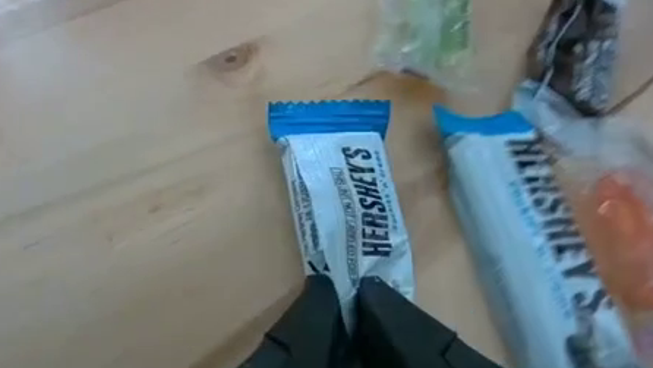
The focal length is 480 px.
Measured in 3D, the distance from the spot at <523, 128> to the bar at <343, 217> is 7 cm.
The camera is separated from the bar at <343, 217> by 11 cm.
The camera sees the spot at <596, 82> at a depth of 16 cm.
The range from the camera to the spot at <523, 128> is 14 cm.
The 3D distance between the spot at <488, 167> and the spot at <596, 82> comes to 6 cm.
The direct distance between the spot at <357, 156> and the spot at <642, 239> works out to 9 cm.
